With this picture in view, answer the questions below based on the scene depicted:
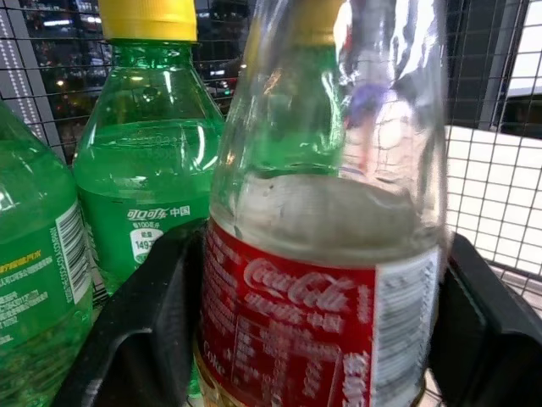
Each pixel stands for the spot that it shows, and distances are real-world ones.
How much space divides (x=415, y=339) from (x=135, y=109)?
0.101 metres

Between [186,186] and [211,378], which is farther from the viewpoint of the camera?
[186,186]

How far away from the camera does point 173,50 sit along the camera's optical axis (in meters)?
0.106

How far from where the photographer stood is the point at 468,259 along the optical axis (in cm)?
6.9

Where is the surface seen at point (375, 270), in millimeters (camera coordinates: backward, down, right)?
(-56, 11, 17)

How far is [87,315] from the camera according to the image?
0.402 ft

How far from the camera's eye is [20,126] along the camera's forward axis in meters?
0.101

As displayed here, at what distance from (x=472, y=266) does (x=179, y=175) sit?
0.281ft

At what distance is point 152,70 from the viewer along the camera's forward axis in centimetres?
10.7

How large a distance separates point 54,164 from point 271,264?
0.086 m

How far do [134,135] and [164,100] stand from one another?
1.5cm

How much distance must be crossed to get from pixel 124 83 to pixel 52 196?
41 mm

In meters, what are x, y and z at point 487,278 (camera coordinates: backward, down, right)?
(-0.065, 0.015, 0.042)

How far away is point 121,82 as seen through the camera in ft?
0.350

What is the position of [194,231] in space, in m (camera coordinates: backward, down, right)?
(-0.091, 0.007, -0.021)

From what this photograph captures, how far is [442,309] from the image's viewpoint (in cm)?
6.9

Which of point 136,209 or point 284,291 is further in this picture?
point 136,209

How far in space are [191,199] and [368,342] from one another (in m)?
0.072

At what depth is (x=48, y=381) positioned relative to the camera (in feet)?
0.367

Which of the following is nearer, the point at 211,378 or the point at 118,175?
the point at 211,378

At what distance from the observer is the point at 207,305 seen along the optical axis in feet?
0.226
